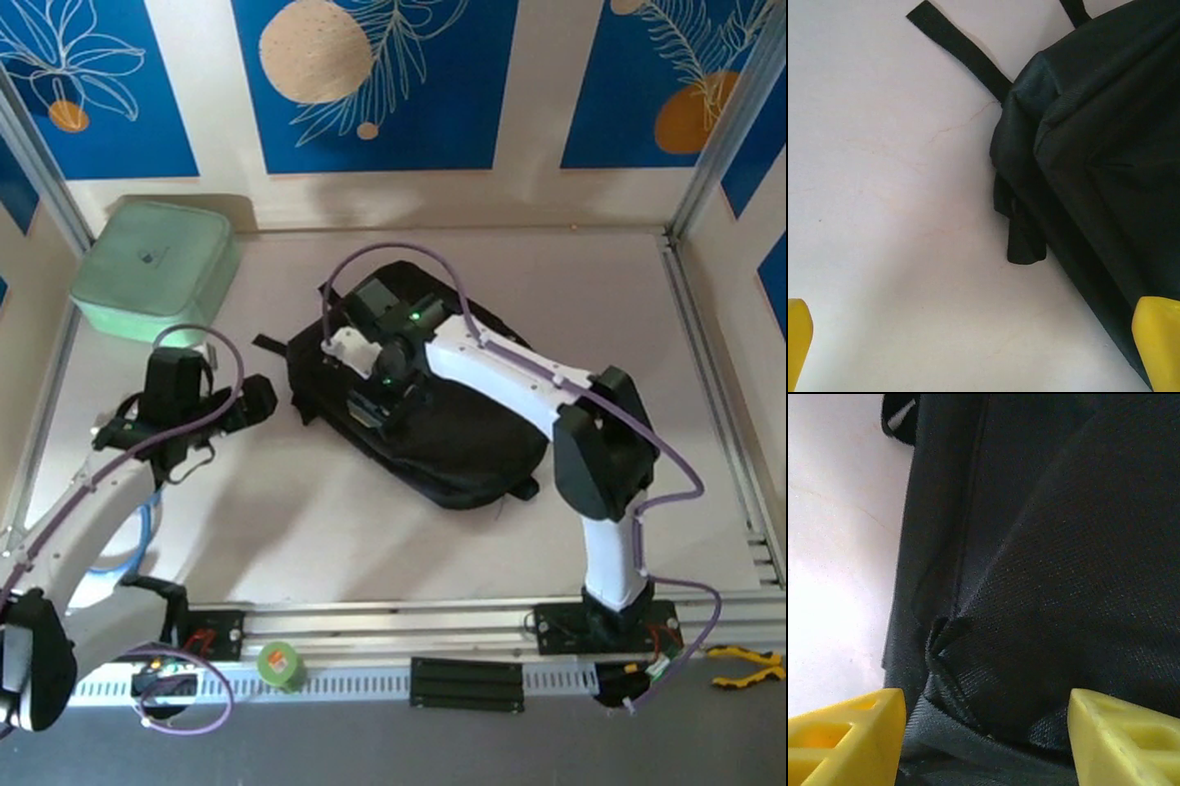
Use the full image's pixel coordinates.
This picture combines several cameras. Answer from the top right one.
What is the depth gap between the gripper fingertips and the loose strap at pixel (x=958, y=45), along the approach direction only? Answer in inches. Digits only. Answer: 8.2
